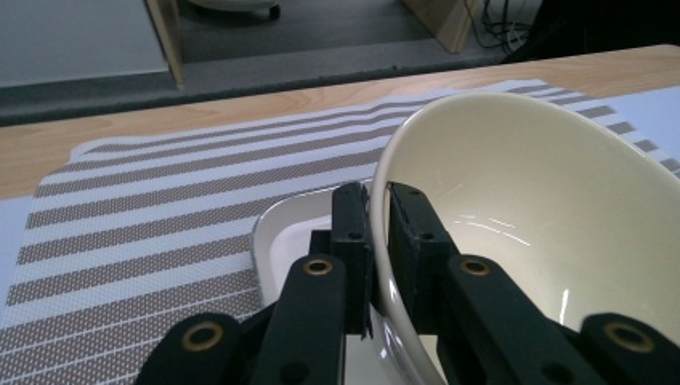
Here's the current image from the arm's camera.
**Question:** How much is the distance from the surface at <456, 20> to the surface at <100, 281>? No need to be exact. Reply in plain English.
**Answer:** It's about 62 inches.

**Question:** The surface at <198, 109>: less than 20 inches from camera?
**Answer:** yes

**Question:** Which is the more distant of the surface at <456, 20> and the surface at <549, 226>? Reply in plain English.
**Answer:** That would be the surface at <456, 20>.

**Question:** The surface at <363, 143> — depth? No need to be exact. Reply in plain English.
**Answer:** 10 inches, roughly.

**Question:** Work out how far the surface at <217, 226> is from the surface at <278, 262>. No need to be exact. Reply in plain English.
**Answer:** Somewhere around 2 inches.

